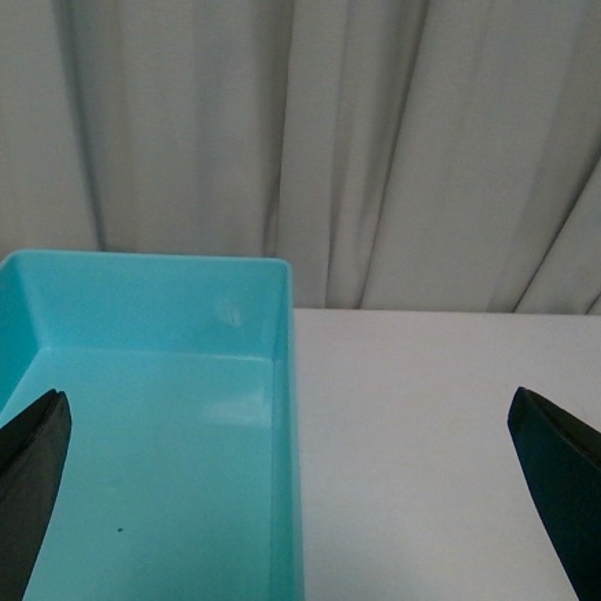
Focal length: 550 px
What's the distance to the turquoise rectangular bin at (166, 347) from the camera position? Report lengths in cm. A rough figure will do. Answer: approx. 50 centimeters
The turquoise rectangular bin is on the left or the right of the end effector? Answer: left
